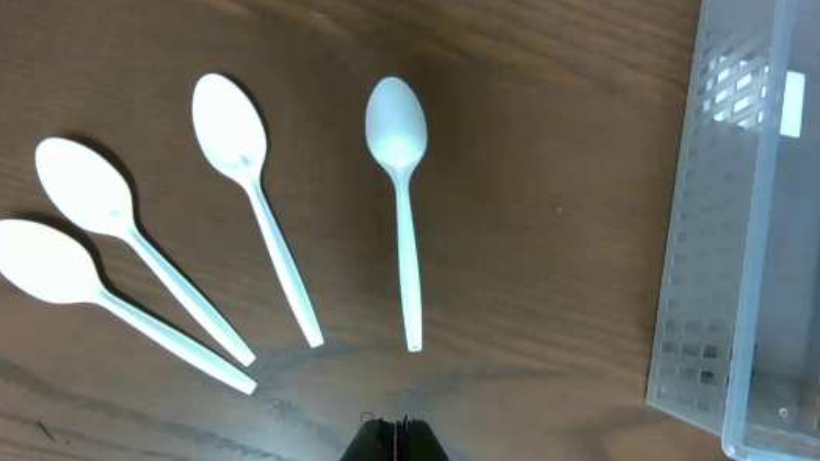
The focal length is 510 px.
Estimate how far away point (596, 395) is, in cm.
31.1
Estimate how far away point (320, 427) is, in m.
0.30
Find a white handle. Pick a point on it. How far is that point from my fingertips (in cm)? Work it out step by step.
Where the fingertips would meet: at (384, 447), depth ≈ 9.5 cm
White handle: at (177, 344), depth ≈ 29.2 cm
Ahead = object depth − fingertip depth = 29.2 − 9.5 = 19.7 cm
Right of the fingertips ≈ -12.1 cm
Down from the fingertips ≈ 1.0 cm
Total distance = √(ahead² + right² + down²) = √(19.7² + (-12.1)² + 1.0²) = 23.1 cm
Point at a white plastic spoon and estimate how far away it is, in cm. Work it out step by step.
Position in the image: (83, 182)
Edges: (41, 143), (255, 357)
Span in the image = √((255 − 41)² + (357 − 143)²) = 303 px
True span ≈ 17.3 cm
Distance = focal length × true span ÷ span in the image = 510 × 17.3 ÷ 303 = 29.1 cm
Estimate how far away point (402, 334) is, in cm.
30.5
